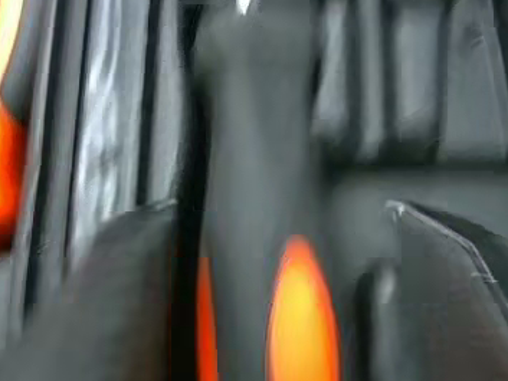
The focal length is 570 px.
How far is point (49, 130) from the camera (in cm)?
10.2
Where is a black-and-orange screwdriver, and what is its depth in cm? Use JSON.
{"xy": [274, 318], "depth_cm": 7.7}
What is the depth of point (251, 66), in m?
0.091
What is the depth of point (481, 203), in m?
0.102
